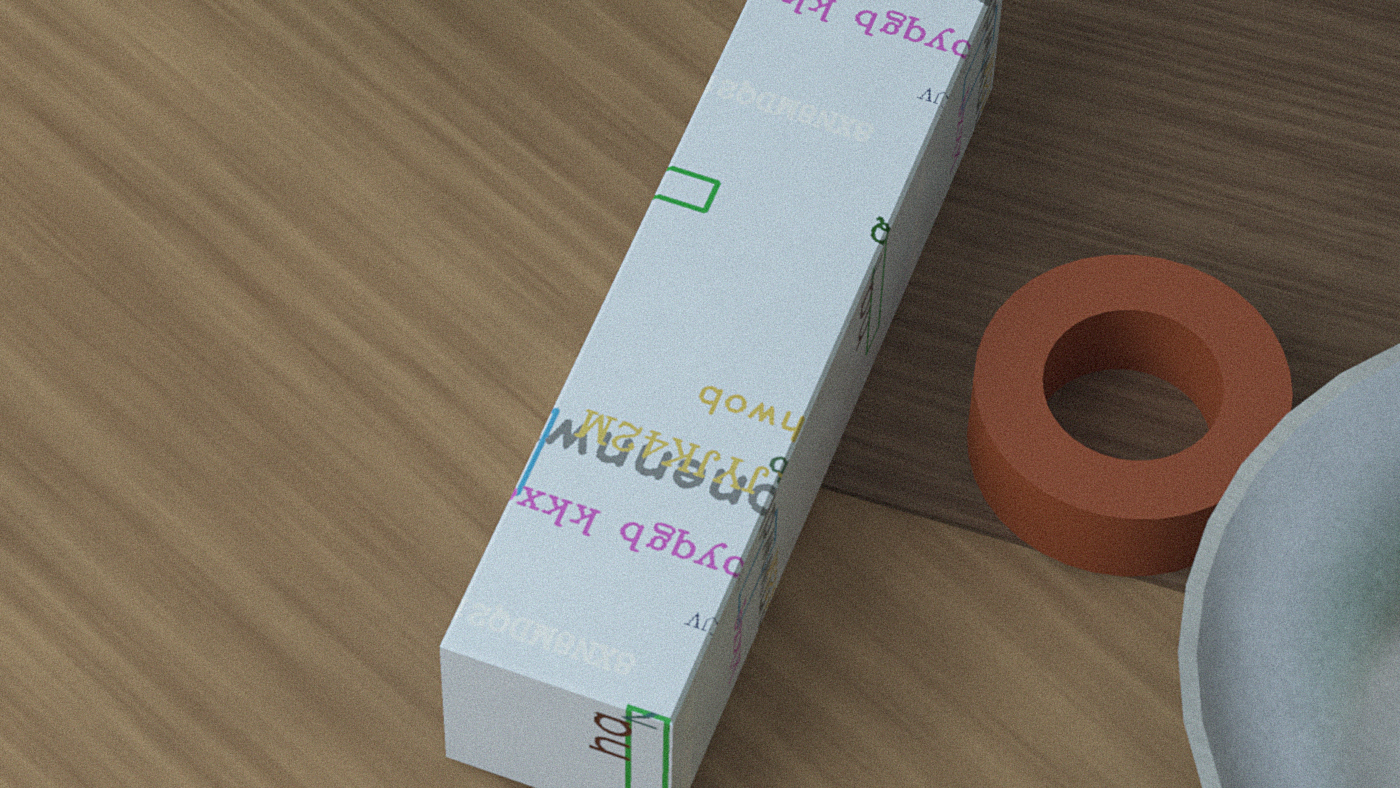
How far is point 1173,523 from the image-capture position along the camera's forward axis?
79.7 cm

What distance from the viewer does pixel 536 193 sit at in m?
0.857

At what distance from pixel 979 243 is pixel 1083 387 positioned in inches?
1.43

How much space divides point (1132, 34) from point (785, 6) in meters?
0.082

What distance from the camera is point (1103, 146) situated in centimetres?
86.3

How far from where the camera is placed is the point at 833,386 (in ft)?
2.621

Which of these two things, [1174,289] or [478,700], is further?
[1174,289]

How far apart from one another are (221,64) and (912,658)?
18.2 cm

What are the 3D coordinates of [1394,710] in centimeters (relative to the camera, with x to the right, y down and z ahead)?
(11.9, 5.4, 79.1)

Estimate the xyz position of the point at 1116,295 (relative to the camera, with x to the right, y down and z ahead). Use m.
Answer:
(0.074, -0.018, 0.821)

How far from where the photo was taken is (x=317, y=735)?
79.2 centimetres

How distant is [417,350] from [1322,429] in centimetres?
16.8

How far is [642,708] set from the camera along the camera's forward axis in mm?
750

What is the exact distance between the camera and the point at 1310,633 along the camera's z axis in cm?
78.6

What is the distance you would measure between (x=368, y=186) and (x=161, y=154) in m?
0.040

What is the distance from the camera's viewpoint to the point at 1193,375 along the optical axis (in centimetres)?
82.6

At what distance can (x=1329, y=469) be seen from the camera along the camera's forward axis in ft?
2.575

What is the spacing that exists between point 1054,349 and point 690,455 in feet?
0.256

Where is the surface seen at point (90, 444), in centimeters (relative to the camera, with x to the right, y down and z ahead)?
(-10.9, 0.9, 82.4)
